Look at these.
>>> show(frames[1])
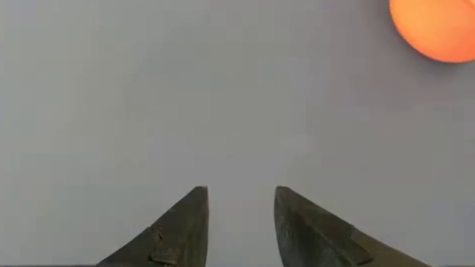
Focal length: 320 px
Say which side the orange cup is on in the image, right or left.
right

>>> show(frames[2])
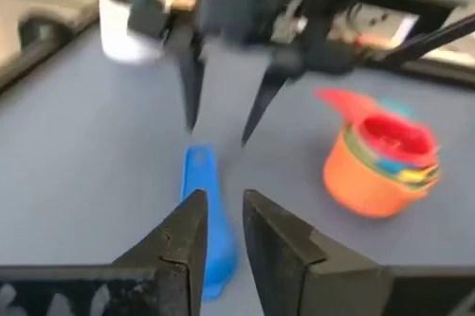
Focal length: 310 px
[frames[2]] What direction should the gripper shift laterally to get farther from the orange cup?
left

